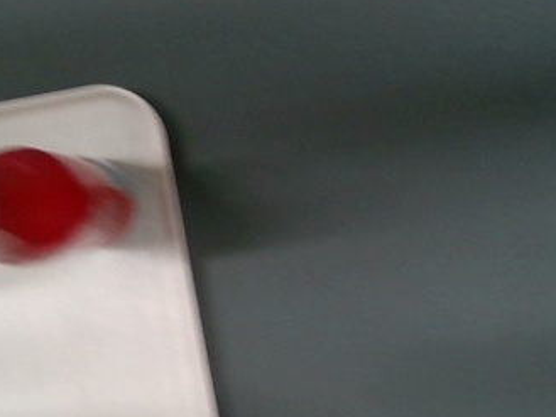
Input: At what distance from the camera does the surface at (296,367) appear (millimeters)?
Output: 387 millimeters
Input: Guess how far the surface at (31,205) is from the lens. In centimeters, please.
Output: 25.2 centimeters
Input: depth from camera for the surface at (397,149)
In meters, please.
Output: 0.384 meters
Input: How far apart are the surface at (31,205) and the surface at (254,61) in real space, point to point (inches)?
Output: 6.9 inches
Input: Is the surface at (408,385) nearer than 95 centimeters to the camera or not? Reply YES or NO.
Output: YES
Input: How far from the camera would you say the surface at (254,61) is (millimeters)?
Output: 383 millimeters
